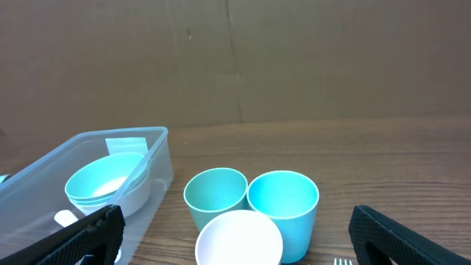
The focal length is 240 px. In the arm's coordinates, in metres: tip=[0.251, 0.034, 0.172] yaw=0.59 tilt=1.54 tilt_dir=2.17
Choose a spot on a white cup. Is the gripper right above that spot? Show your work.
White cup: pixel (239, 239)
Going straight down, the gripper lands: below the image
Offset right in the image: about -0.010 m
Offset up in the image: about 0.086 m
Image right, in the arm's axes = (cos(yaw), sin(yaw)) = (cos(0.59), sin(0.59)) = (0.831, 0.556)
Image up, in the arm's axes = (-sin(yaw), cos(yaw)) = (-0.556, 0.831)
Move = offset right * image right + offset up * image up = -0.010 * (0.831, 0.556) + 0.086 * (-0.556, 0.831) = (-0.056, 0.066) m
Goal = tip + move = (0.251, 0.034) + (-0.056, 0.066) = (0.195, 0.100) m
Distance to move = sqrt((-0.056)^2 + 0.066^2) = 0.087 m
Lined up (within 0.02 m)? 0.087 >= 0.02, so no
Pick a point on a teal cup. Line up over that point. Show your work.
Teal cup: pixel (283, 191)
Going straight down, the gripper lands: below the image
Offset right in the image: about 0.045 m
Offset up in the image: about 0.162 m
Image right, in the arm's axes = (cos(yaw), sin(yaw)) = (cos(0.59), sin(0.59)) = (0.831, 0.556)
Image up, in the arm's axes = (-sin(yaw), cos(yaw)) = (-0.556, 0.831)
Move = offset right * image right + offset up * image up = 0.045 * (0.831, 0.556) + 0.162 * (-0.556, 0.831) = (-0.053, 0.160) m
Goal = tip + move = (0.251, 0.034) + (-0.053, 0.160) = (0.198, 0.194) m
Distance to move = sqrt((-0.053)^2 + 0.160^2) = 0.169 m
Lined up to begin with (within 0.02 m)? 0.169 >= 0.02, so no
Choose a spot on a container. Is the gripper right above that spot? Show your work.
Container: pixel (33, 197)
Going straight down, the gripper lands: below the image
Offset right in the image: about -0.313 m
Offset up in the image: about 0.195 m
Image right, in the arm's axes = (cos(yaw), sin(yaw)) = (cos(0.59), sin(0.59)) = (0.831, 0.556)
Image up, in the arm's axes = (-sin(yaw), cos(yaw)) = (-0.556, 0.831)
Move = offset right * image right + offset up * image up = -0.313 * (0.831, 0.556) + 0.195 * (-0.556, 0.831) = (-0.369, -0.012) m
Goal = tip + move = (0.251, 0.034) + (-0.369, -0.012) = (-0.118, 0.022) m
Distance to move = sqrt((-0.369)^2 + (-0.012)^2) = 0.369 m
Lined up (within 0.02 m)? 0.369 >= 0.02, so no
